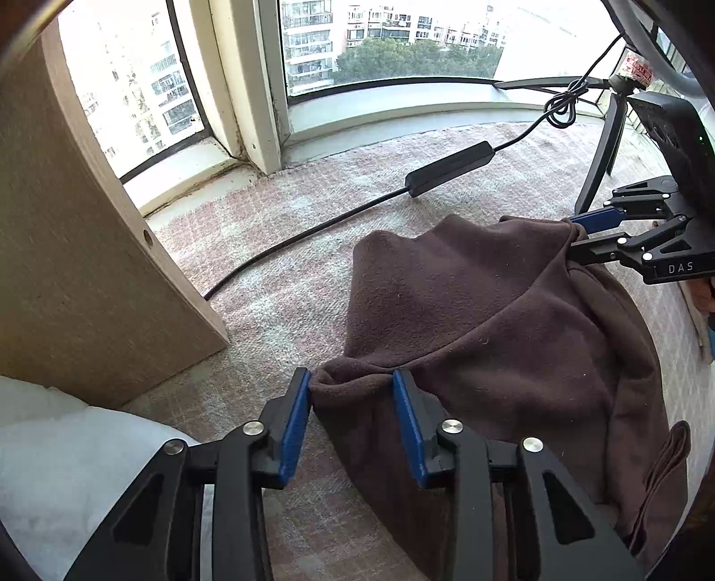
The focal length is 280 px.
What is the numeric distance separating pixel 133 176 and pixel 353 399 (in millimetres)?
226

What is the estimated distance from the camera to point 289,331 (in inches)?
5.37

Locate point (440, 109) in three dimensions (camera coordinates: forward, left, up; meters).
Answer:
(0.219, -0.089, 0.195)

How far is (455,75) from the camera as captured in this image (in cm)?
22.4

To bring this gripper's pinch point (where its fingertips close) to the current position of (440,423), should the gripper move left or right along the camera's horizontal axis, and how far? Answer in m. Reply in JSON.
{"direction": "right", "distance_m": 0.028}

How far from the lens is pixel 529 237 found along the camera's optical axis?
0.491 feet

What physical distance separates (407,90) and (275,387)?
10.99 inches

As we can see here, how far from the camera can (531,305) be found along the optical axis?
0.131 metres

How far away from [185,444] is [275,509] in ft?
0.232

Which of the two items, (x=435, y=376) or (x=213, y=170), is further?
(x=213, y=170)

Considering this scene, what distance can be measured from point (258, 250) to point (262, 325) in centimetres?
4.6

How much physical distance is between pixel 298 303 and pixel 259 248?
1.69 inches

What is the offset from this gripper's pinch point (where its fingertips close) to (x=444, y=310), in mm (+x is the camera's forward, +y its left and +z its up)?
(4, -47, 30)

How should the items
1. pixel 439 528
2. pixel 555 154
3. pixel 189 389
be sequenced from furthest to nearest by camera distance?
pixel 555 154
pixel 189 389
pixel 439 528

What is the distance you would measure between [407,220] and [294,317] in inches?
3.60

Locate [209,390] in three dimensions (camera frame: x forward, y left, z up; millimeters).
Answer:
(122, 73, -46)

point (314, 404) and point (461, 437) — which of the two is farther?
point (314, 404)

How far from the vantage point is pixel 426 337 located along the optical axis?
0.130 meters

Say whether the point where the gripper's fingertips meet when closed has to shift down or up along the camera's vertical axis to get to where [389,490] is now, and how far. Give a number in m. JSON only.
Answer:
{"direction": "down", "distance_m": 0.052}

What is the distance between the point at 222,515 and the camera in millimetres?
41

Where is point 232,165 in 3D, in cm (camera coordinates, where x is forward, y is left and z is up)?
(17.3, 9.0, 10.1)

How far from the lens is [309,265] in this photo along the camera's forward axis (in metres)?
0.151

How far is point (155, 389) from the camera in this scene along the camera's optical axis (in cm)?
11.8

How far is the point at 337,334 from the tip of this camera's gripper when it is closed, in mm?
21

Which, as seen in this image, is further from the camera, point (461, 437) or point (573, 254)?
point (573, 254)

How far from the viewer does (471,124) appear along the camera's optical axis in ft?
0.728

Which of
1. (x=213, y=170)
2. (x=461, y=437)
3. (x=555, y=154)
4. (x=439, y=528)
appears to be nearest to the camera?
(x=461, y=437)
